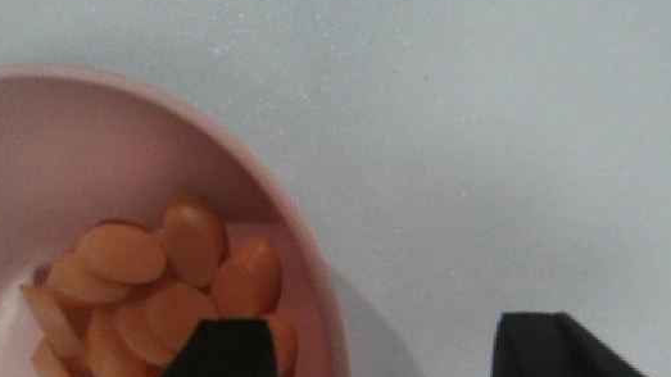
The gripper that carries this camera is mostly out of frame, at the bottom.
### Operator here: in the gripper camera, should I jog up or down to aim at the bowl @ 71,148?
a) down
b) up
b)

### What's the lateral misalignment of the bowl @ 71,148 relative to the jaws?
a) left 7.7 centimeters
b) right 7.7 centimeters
a)

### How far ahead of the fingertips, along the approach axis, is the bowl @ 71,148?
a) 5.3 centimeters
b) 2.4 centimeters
a)

